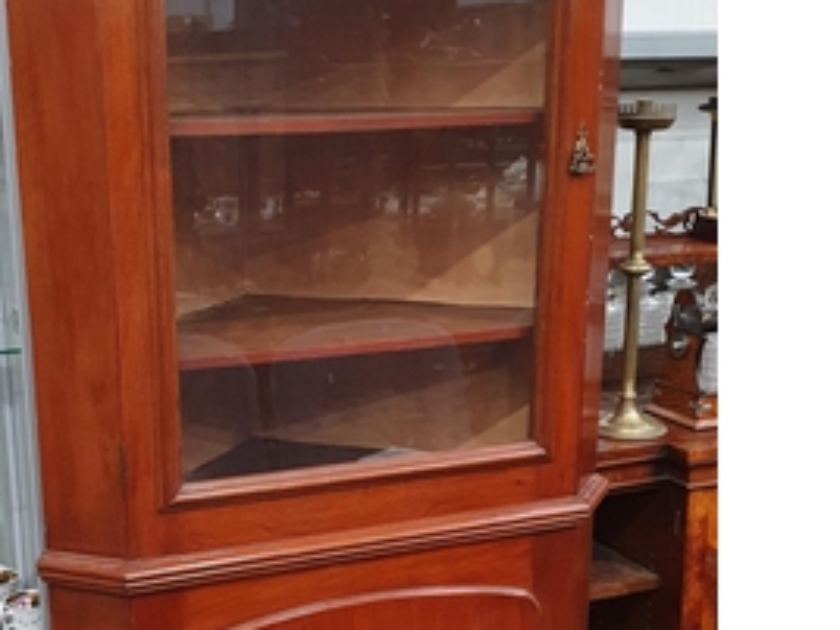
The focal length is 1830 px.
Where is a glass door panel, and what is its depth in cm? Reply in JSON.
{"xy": [355, 126], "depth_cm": 253.3}
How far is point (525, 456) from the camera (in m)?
2.61
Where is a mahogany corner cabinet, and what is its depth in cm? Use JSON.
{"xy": [318, 230], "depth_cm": 257.7}
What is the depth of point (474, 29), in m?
2.54
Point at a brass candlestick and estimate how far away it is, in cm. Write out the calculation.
Position in the image: (634, 271)
Edge pixels: (628, 440), (644, 101)
Size in pixels = √((644 − 628)² + (440 − 101)²) = 339 px
True size ≈ 51.5 cm
Depth = focal length × true size / size in pixels = 1830 × 51.5 / 339 = 278.0 cm
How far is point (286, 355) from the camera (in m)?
2.56
